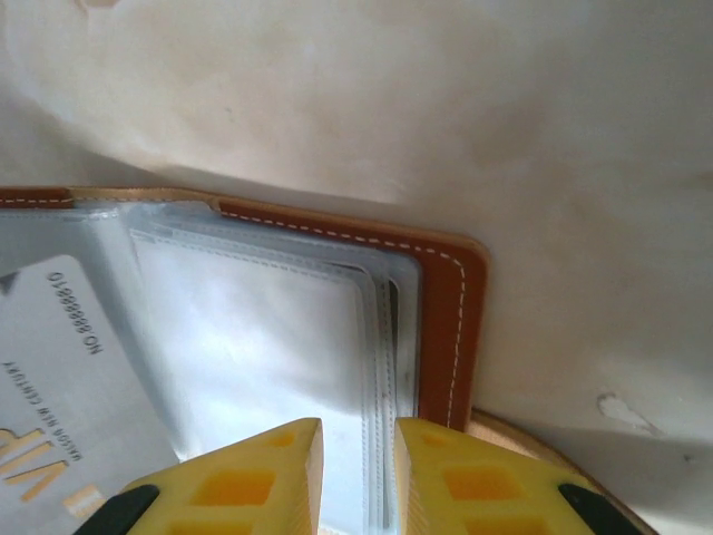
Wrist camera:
Need to know the nearer one: the spot at pixel <446, 247> or the printed credit card at pixel <56, 369>.
(1) the spot at pixel <446, 247> (2) the printed credit card at pixel <56, 369>

1

Camera-to-spot at pixel <197, 155> range?
(1) 4.5 cm (2) 3.1 cm (3) 9.5 cm (4) 6.5 cm

3

the depth at the spot at pixel <241, 313>?
(1) 4.8 cm (2) 1.2 cm (3) 2.4 cm (4) 9.5 cm

4

So is the spot at pixel <32, 41> further from the camera than 6.8 cm, would you say?
(1) No (2) Yes

2

